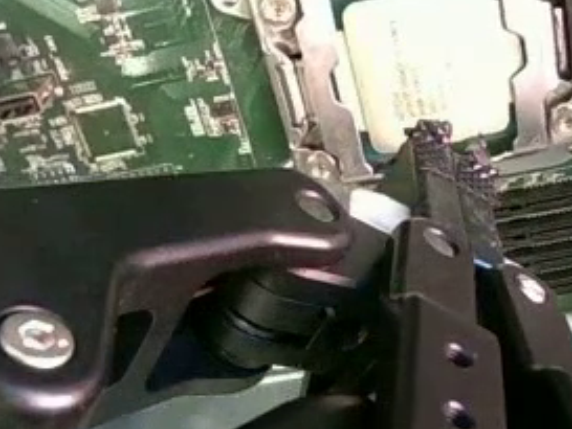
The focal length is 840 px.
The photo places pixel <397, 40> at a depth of 0.213 m.
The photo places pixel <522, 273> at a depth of 0.126 m.
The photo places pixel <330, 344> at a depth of 0.113 m.
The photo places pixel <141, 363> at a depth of 0.098 m.
